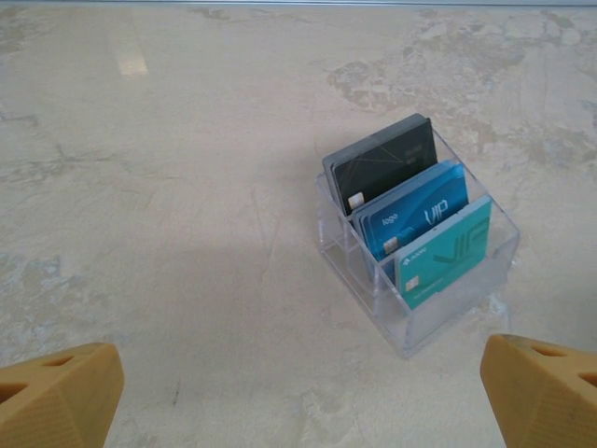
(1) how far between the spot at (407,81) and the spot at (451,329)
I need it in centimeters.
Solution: 26.6
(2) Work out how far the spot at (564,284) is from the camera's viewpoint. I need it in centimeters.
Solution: 27.3
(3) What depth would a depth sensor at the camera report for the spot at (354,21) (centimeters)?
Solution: 45.0
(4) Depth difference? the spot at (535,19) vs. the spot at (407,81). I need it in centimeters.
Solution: 8.5
